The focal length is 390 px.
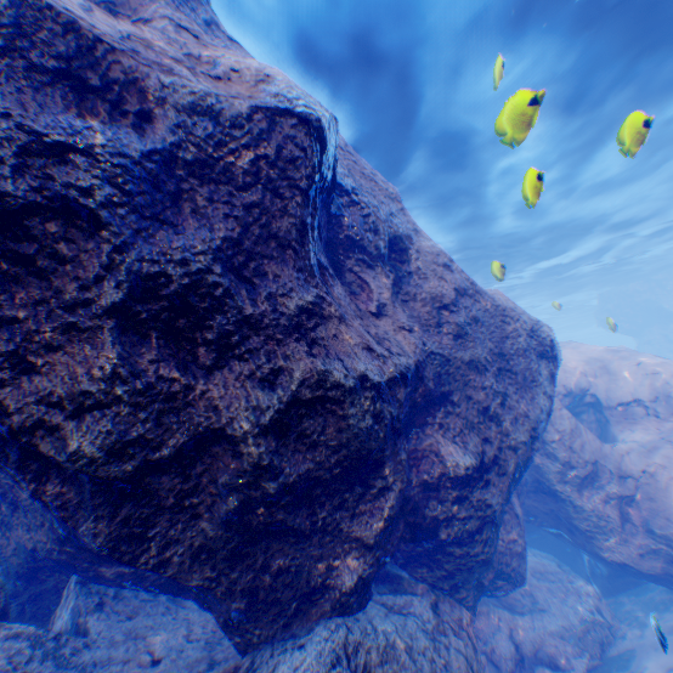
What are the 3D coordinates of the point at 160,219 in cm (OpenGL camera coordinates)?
(-135, 90, -294)

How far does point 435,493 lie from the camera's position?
198 inches

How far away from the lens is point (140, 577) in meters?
4.39

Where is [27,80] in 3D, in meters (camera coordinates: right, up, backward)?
(-2.03, 1.68, -2.47)

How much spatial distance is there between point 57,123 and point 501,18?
872cm

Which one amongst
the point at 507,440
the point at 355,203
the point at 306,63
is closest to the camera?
the point at 355,203

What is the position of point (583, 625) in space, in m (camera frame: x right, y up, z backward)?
(4.98, -5.82, -8.06)

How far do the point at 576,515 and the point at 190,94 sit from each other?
9.92m

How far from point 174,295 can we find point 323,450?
187 cm

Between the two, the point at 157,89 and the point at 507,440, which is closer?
the point at 157,89

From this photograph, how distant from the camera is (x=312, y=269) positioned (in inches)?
156

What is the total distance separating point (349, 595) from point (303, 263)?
3353 mm

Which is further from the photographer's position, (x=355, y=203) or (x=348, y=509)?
(x=355, y=203)

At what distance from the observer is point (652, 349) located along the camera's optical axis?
1214 inches

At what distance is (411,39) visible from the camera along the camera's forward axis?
7.77m

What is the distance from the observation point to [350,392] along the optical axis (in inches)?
139

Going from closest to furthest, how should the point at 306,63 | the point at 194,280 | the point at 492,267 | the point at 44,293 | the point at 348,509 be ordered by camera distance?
the point at 44,293 → the point at 194,280 → the point at 348,509 → the point at 492,267 → the point at 306,63

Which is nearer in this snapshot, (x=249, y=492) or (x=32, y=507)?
(x=249, y=492)

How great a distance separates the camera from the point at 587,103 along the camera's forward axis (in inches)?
417

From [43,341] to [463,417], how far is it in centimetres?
497

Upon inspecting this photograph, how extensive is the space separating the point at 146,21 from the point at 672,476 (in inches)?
461

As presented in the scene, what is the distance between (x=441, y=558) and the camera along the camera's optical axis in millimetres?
5566

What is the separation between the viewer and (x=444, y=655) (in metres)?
4.60
